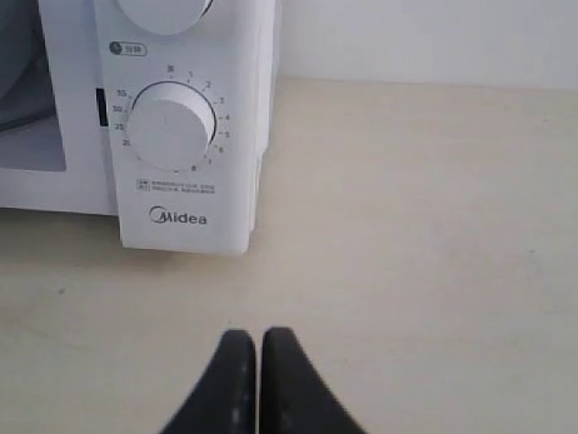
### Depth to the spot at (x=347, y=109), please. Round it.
about 62 cm

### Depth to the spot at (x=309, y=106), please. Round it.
about 62 cm

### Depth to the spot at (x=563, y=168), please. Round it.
about 55 cm

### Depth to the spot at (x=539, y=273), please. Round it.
about 43 cm

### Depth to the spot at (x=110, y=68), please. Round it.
about 32 cm

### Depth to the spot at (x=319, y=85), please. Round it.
about 67 cm

